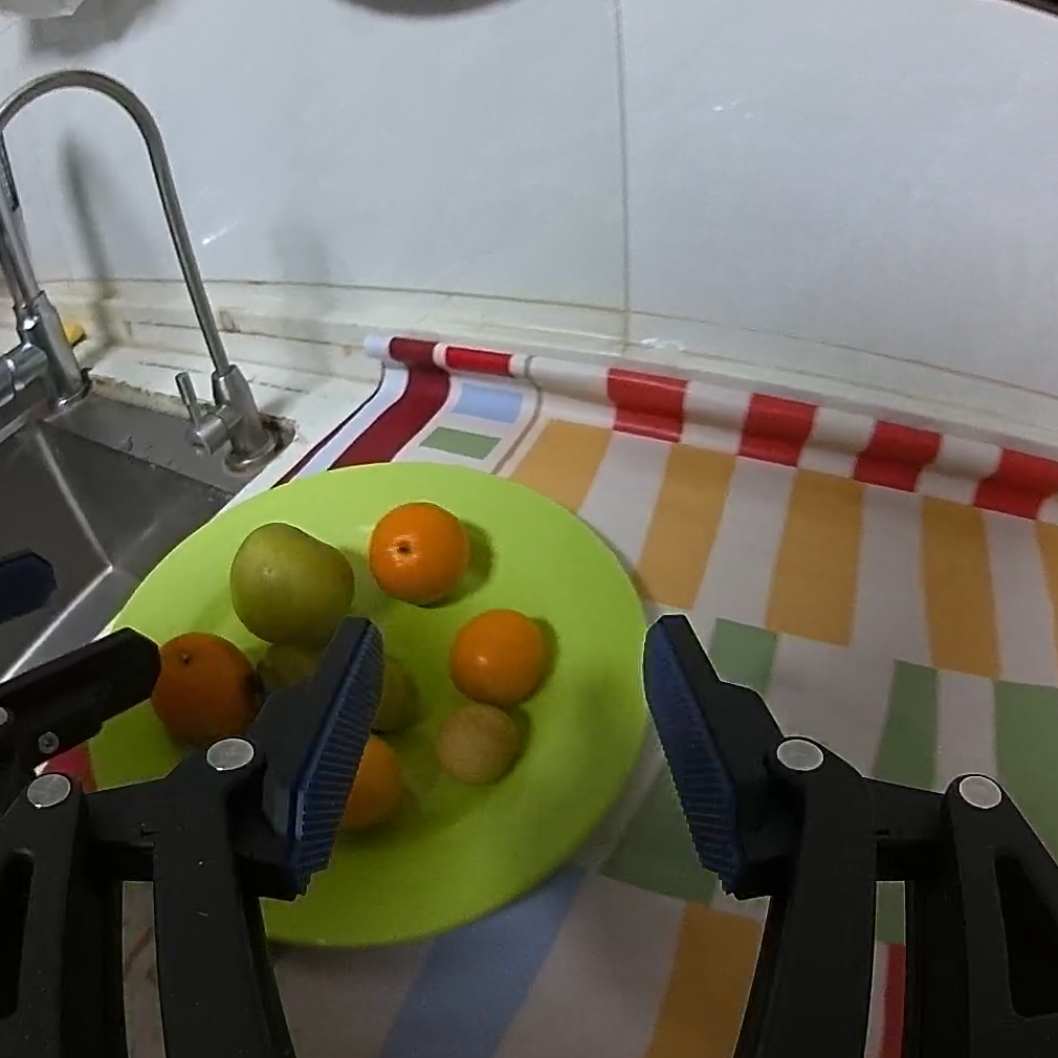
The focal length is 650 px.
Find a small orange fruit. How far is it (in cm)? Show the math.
Location: (419, 547)
Edge pixels: (382, 588), (454, 516)
Apparent size = √((454 − 382)² + (588 − 516)²) = 102 px
Physical size ≈ 4.1 cm
Depth = focal length × physical size / apparent size = 650 × 4.1 / 102 = 26.1 cm
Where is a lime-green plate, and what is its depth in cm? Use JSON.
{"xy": [460, 850], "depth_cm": 16.9}
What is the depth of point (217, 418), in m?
0.361
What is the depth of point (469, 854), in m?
0.167
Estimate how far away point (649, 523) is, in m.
0.295
